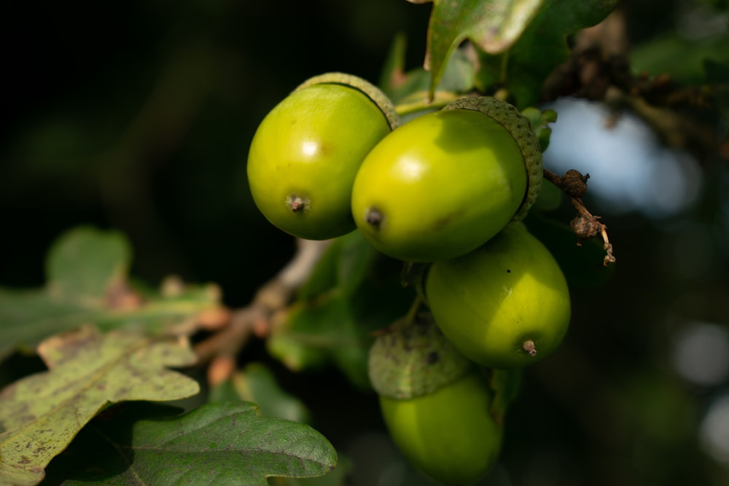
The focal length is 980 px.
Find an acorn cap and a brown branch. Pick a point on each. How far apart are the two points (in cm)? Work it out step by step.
Acorn cap: pixel (517, 134), depth ≈ 9.7 cm
Brown branch: pixel (259, 310), depth ≈ 15.4 cm
Difference across the image ≈ 3.8 cm
Depth difference = 15.4 − 9.7 = 5.7 cm
Distance = √(difference across the image² + depth difference²) = √(3.8² + 5.7²) = 6.9 cm
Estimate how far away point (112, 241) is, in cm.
18.2
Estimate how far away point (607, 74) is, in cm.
12.6
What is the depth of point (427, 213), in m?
0.09
